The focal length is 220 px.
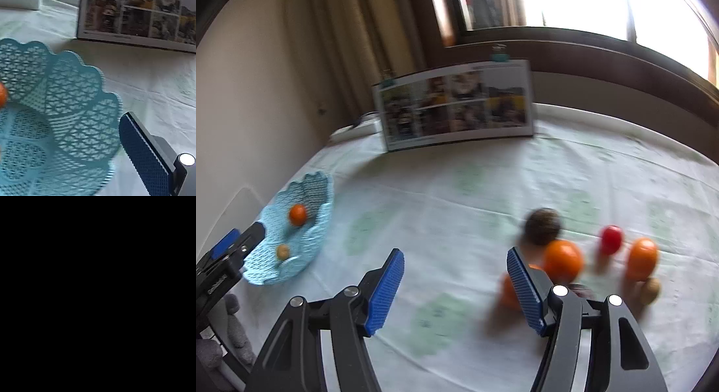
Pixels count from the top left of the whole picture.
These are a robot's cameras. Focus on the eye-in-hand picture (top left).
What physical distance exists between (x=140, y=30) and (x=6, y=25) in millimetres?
263

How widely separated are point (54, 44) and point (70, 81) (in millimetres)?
140

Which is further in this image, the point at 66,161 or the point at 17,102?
the point at 17,102

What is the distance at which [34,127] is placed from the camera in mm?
225

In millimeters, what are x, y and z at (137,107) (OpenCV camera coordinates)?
(54, 14, 291)

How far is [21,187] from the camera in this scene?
175mm

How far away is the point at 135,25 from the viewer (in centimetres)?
39.8

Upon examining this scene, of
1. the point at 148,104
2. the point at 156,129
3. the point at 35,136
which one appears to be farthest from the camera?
the point at 148,104

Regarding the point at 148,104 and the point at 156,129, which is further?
the point at 148,104

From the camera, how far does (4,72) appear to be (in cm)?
24.6

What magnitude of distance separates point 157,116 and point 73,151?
136 millimetres

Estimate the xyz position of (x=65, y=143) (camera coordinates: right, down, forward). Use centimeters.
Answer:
(-3.1, 4.7, 21.7)

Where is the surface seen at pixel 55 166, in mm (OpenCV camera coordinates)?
(-36, 66, 195)

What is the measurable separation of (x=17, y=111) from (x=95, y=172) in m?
0.12

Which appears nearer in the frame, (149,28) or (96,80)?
(96,80)

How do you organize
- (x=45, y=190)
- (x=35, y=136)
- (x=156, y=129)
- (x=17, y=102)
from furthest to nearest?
(x=156, y=129)
(x=17, y=102)
(x=35, y=136)
(x=45, y=190)

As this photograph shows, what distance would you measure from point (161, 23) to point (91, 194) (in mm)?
362

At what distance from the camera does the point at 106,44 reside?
15.60 inches

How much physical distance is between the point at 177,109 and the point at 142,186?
138 mm

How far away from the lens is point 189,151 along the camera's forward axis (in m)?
0.25

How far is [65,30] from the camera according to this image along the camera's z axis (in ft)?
1.33

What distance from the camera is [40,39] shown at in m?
0.36

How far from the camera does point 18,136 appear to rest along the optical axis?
211mm
